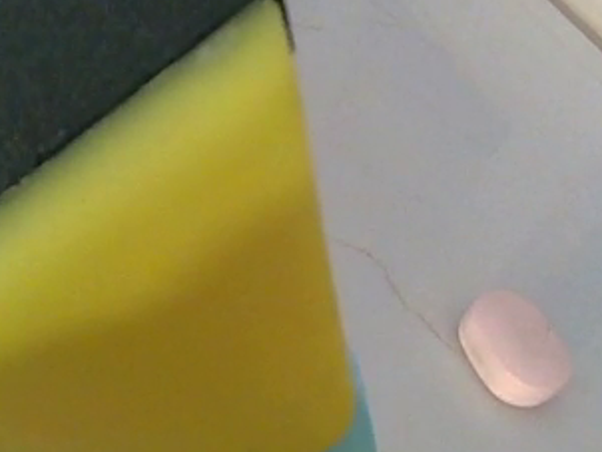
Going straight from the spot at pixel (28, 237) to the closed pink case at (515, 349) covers 0.39 m.
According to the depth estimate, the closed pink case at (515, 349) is 0.41 m from the camera.
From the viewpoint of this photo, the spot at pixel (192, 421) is 0.06 m away.
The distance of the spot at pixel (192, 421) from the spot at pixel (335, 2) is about 0.59 m.
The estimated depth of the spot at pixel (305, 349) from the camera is 0.06 m.
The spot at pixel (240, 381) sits 0.06 m from the camera.
